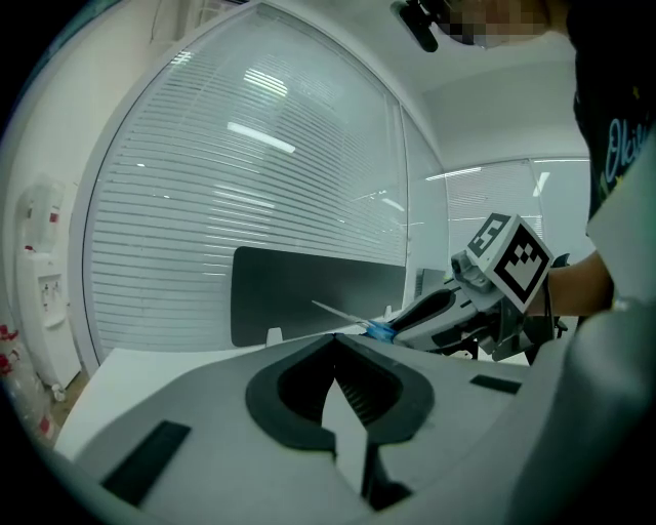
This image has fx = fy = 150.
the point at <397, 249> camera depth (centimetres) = 79.7
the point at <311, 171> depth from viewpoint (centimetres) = 45.6
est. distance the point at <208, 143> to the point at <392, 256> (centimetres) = 83.9
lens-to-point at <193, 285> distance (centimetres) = 26.8
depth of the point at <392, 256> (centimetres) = 76.6
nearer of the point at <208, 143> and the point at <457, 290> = point at <457, 290>
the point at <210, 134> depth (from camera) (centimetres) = 26.0
